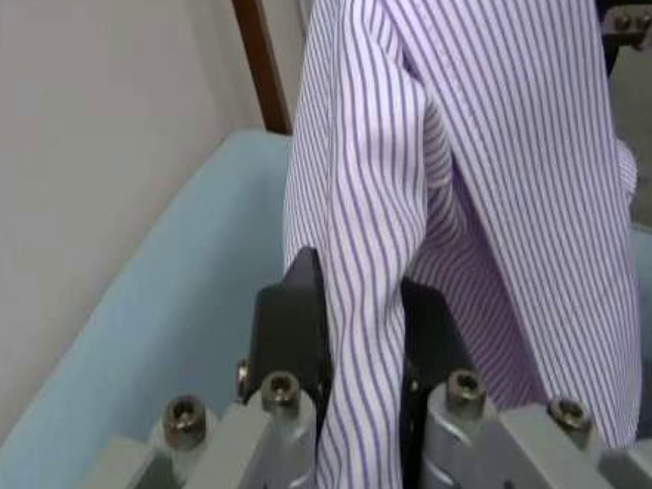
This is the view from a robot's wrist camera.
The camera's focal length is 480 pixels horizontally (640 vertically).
Tell me how far into the scene the spot at (198,164) sits, measured from the camera. 76.0cm
What depth does the camera see the spot at (462,68) at? 13.3cm
Determine whether the spot at (416,76) is positioned at a distance of less than 6cm from the camera. Return a boolean. false
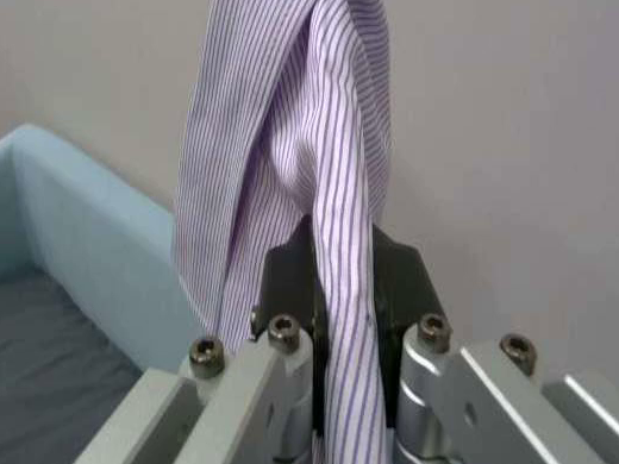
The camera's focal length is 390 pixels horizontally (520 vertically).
Tell me how far into the scene the spot at (463,195) sits, measured from the camera. 57.5cm
What depth does the camera see the spot at (105,95) at? 96.3cm
Determine whether the spot at (16,299) is positioned at a distance of less than 60cm from the camera. Return a boolean. false
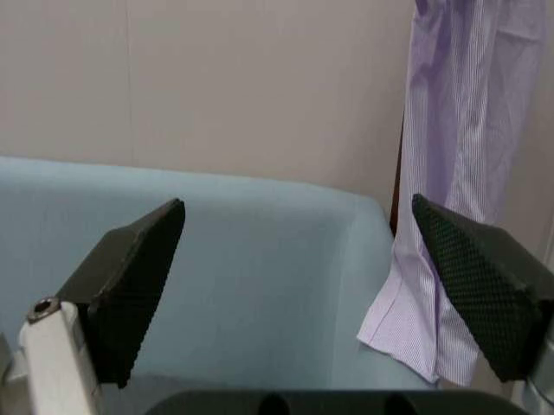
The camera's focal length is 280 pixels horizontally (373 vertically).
Tell me how far into the scene the spot at (21,252) sits, measured from the camera. 70.3cm
What depth does the camera see the spot at (235,348) at? 69.2cm
Determine whether the spot at (263,212) is positioned at a distance of less than 38cm from the camera. Return a boolean. false
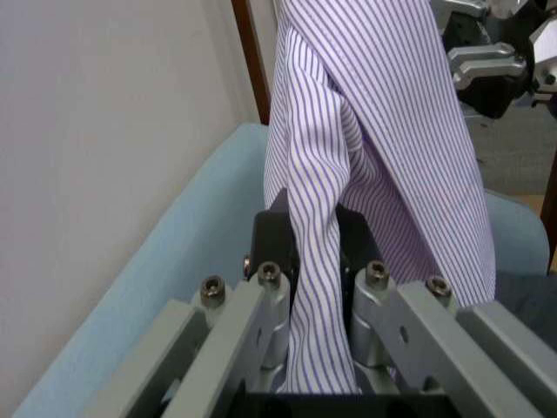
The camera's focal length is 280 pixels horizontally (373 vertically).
Tell me how far into the scene the spot at (126,134) sits, measured from the camera. 51.3cm
What depth does the camera see the spot at (158,104) at? 57.9cm
Determine whether the spot at (69,64) is positioned at a distance of less than 30cm from the camera. Return a boolean. false
